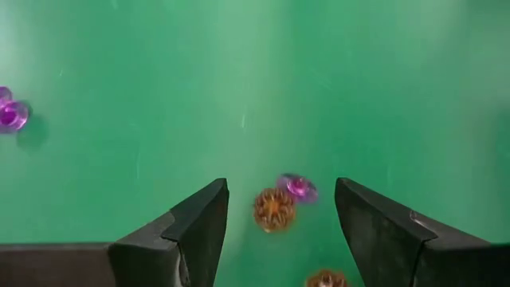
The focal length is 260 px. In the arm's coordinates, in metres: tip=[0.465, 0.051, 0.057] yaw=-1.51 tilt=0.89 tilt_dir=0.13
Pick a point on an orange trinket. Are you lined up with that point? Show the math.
Orange trinket: at (274, 209)
Where the gripper would land, going straight down: (282, 213)
Error right in the picture: about -0.004 m
Error up in the picture: about 0.003 m
Picture right, in the arm's axes = (cos(yaw), sin(yaw)) = (cos(-1.51), sin(-1.51)) = (0.061, -0.998)
Picture up, in the arm's axes = (-sin(yaw), cos(yaw)) = (0.998, 0.061)
Move = error right * picture right + error up * picture up = -0.004 * (0.061, -0.998) + 0.003 * (0.998, 0.061) = (0.003, 0.004) m
Goal = tip + move = (0.465, 0.051) + (0.003, 0.004) = (0.468, 0.055) m
Length of the move = sqrt(0.003^2 + 0.004^2) = 0.005 m
Lined up (within 0.02 m)? 0.005 < 0.02, so yes
